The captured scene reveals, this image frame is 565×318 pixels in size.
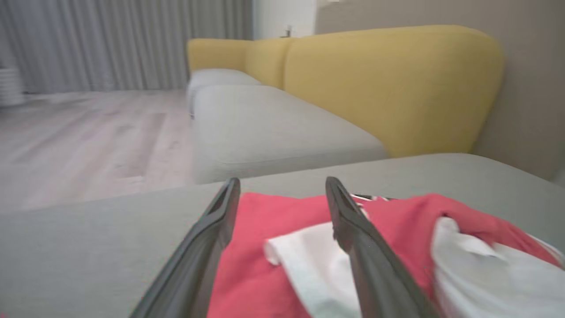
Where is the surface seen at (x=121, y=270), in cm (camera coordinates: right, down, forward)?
(-15.3, 9.7, 19.8)

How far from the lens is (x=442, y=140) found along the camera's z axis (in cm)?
62.3

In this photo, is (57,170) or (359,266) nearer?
(359,266)

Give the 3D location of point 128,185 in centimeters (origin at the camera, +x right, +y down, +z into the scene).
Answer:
(-70.9, 7.9, 97.1)

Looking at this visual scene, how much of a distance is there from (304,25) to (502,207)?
1.928 metres

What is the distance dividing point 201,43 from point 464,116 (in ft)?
8.898

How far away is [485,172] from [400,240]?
16.85 inches

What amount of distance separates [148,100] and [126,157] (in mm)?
1607

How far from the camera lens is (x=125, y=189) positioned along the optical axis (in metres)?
0.944

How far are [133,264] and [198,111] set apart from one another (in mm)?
845

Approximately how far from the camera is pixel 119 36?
2688 mm

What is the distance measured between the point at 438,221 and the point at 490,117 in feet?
2.706

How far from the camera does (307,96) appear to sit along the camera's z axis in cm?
121.3

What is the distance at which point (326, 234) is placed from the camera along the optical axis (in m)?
0.198

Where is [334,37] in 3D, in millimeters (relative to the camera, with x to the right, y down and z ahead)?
(241, -611, 993)

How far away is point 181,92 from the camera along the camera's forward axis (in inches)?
117.25

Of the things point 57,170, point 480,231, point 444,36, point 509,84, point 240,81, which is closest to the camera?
point 480,231

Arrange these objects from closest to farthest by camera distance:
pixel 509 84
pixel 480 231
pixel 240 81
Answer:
pixel 480 231 < pixel 509 84 < pixel 240 81

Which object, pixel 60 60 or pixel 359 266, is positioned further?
pixel 60 60

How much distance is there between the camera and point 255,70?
2102mm

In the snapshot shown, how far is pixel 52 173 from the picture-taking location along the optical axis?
101.6 cm

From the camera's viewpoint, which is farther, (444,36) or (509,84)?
(509,84)

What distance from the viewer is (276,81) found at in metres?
1.623
